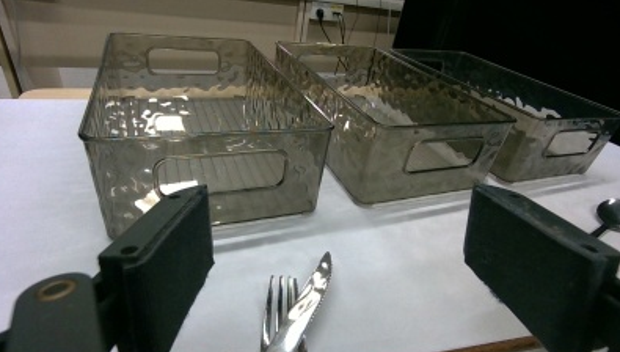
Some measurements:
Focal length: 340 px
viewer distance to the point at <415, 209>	301 mm.
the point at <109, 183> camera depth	197 mm.
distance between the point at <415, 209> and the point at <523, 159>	143 mm.
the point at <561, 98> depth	435 mm.
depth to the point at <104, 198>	202 mm.
